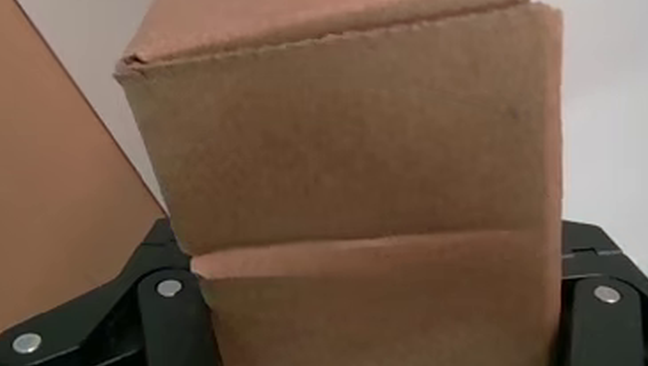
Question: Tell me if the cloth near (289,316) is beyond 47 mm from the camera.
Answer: I'd need a view that shows the cloth, and this one doesn't.

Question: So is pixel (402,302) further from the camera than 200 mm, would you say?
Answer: no

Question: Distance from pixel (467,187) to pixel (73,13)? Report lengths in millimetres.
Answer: About 287 mm, straight-line.

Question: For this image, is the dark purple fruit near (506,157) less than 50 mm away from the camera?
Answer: There isn't a dark purple fruit in this view.

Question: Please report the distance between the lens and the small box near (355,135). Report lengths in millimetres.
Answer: I'd say 104 mm.

